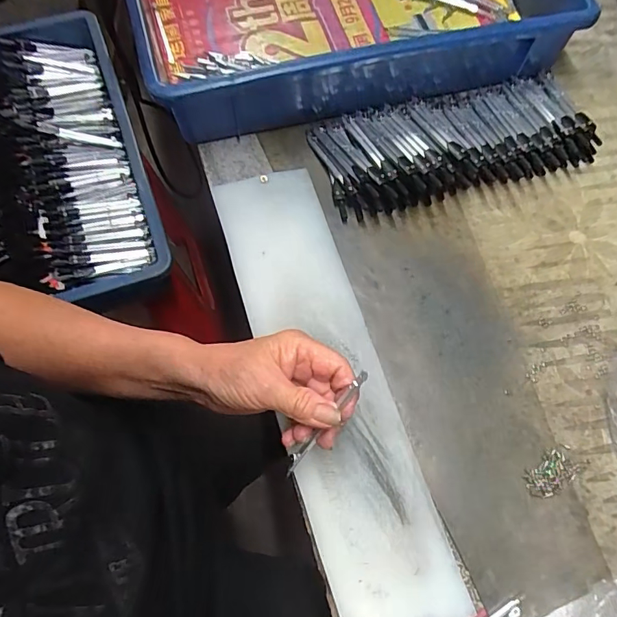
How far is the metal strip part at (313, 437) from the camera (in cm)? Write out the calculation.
Opposite edges: (367, 373), (287, 469)
True span: about 8.4 cm
Span in pixels = sqrt((367 - 287)^2 + (469 - 373)^2) = 125 px
Focal length: about 460 px
Distance from the camera = focal length * true span / span in pixels = 460 * 8.4 / 125 = 30.9 cm
